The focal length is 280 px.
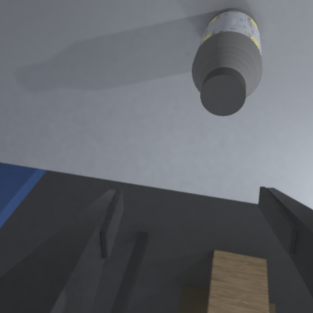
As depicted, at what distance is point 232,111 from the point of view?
0.191 metres

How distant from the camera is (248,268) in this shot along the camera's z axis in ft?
5.695

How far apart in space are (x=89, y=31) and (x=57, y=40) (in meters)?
0.043

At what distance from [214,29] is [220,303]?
167.7 centimetres

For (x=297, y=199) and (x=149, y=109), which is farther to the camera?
(x=297, y=199)

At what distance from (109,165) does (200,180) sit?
0.142 metres

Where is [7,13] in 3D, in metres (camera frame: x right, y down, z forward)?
(-0.166, -0.159, 0.329)

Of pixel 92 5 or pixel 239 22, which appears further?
pixel 92 5

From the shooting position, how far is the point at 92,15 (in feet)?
0.999

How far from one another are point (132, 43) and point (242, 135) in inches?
6.66

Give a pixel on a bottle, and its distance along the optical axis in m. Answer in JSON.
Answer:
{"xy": [228, 62], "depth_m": 0.190}

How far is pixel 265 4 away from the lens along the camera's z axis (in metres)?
0.256

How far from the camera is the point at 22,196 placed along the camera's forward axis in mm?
1452

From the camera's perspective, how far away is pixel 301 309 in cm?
207.3

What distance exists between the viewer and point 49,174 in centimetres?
176.3

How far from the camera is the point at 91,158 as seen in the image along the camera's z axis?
0.443 metres

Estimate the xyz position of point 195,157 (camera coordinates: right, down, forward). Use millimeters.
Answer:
(54, 2, 392)
